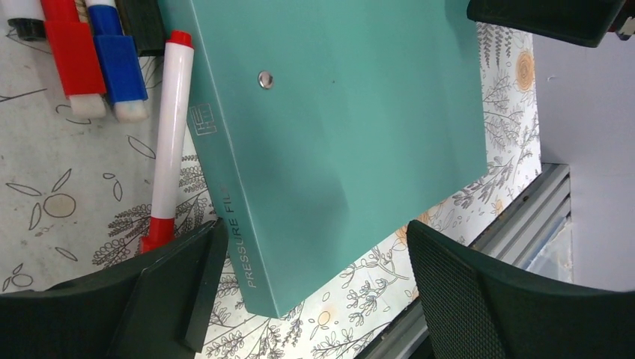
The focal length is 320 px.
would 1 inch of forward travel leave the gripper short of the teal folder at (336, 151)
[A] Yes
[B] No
A
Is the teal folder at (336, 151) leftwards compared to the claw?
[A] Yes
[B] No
B
